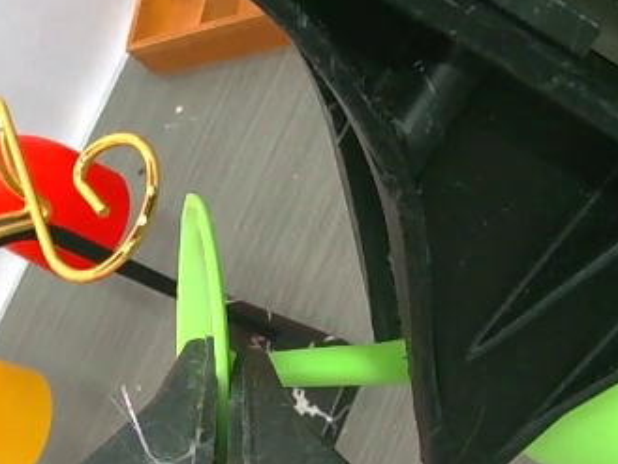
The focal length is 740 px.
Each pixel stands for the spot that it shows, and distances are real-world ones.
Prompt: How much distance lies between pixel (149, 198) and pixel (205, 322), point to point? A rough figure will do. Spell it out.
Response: Ten centimetres.

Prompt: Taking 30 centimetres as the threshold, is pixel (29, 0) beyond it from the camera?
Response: Yes.

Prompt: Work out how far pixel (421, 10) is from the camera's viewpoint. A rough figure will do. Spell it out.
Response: Ten centimetres.

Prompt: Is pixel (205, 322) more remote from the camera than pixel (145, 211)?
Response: No.

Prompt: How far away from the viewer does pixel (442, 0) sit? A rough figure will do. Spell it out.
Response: Nine centimetres.

